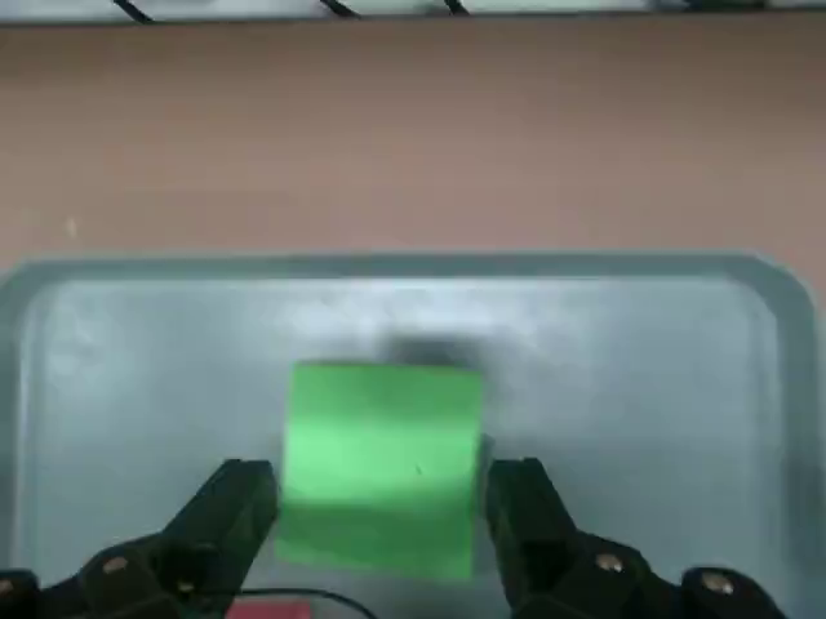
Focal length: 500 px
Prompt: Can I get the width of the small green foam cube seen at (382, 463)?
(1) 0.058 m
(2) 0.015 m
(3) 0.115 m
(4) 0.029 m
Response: (1)

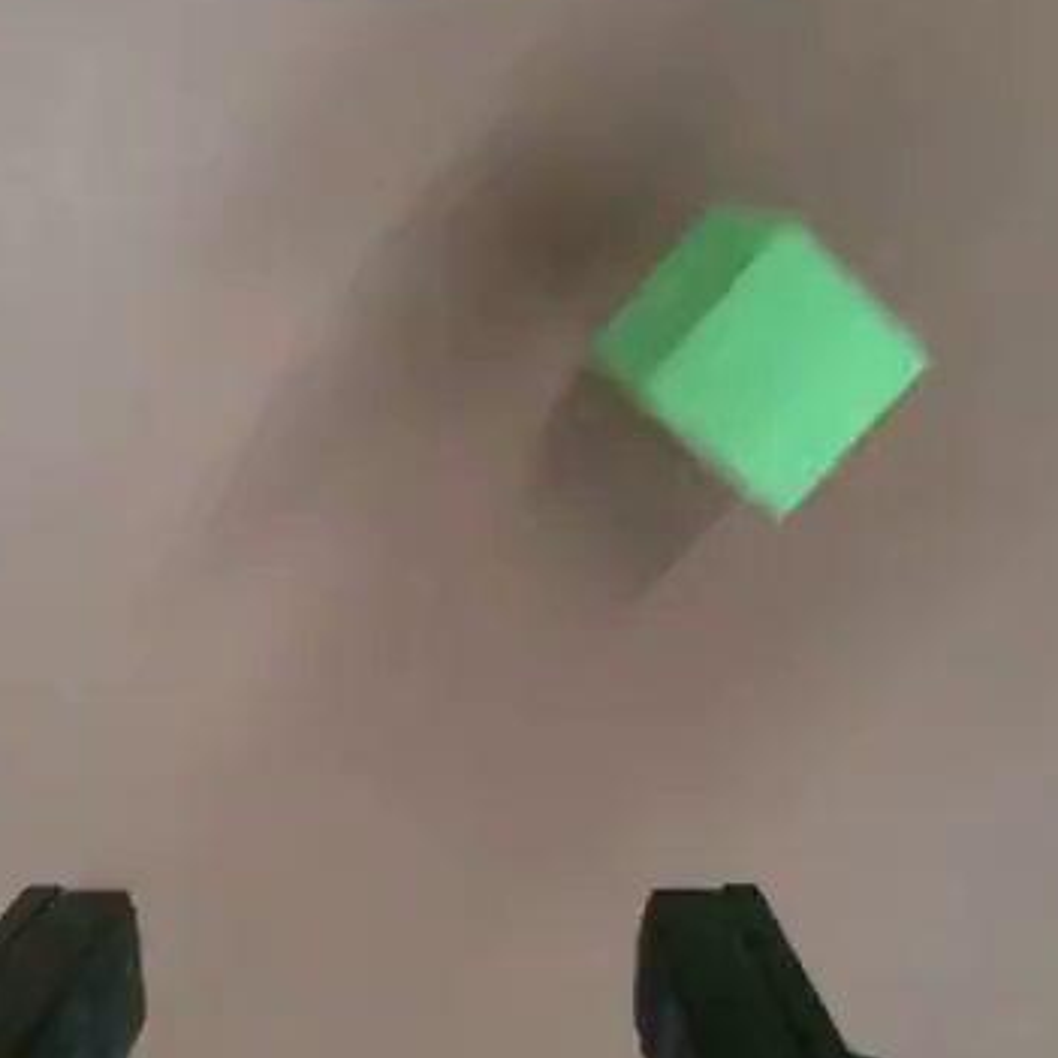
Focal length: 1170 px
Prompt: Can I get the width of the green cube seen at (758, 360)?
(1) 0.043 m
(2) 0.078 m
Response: (2)

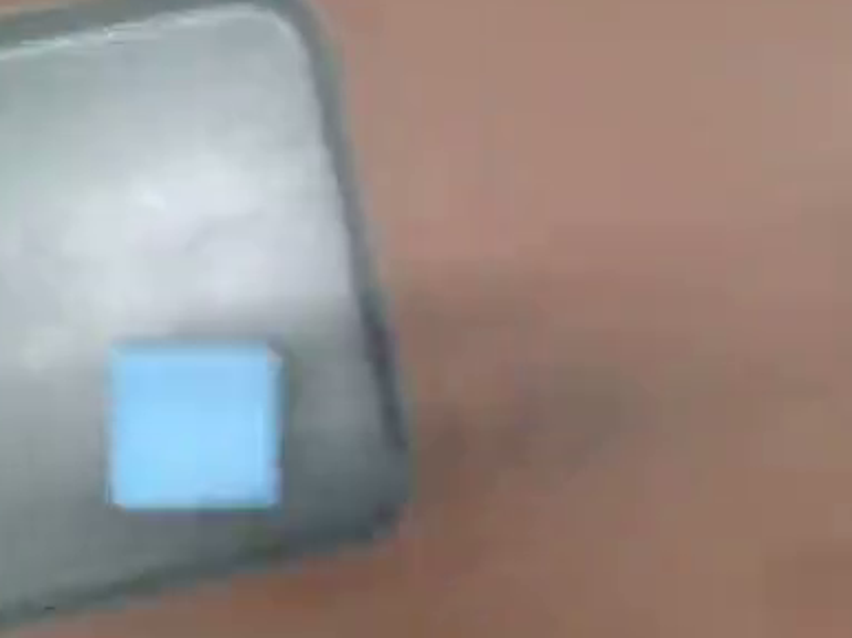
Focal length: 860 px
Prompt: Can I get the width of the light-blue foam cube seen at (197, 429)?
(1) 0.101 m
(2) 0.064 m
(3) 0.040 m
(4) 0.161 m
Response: (2)

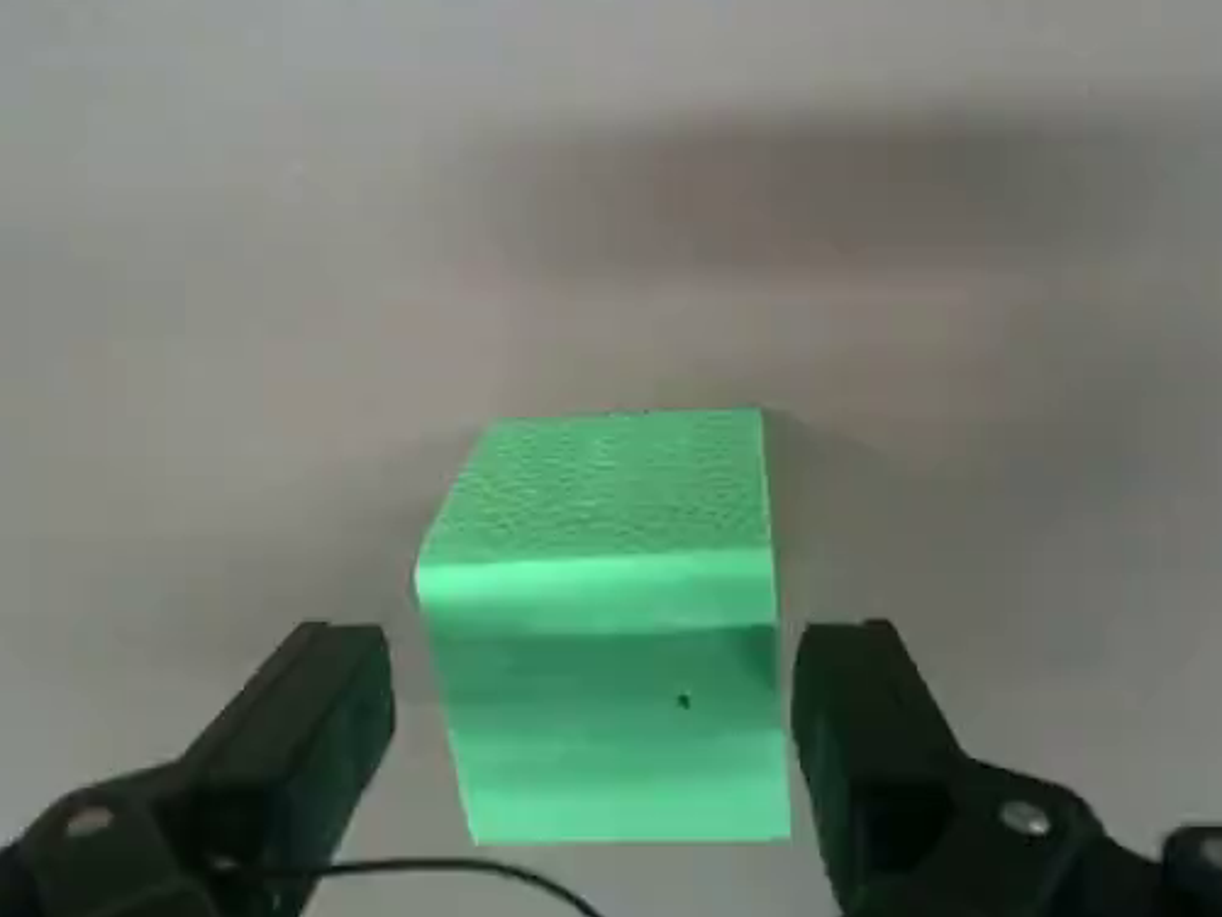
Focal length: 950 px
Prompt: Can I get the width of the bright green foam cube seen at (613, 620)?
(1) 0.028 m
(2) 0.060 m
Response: (2)

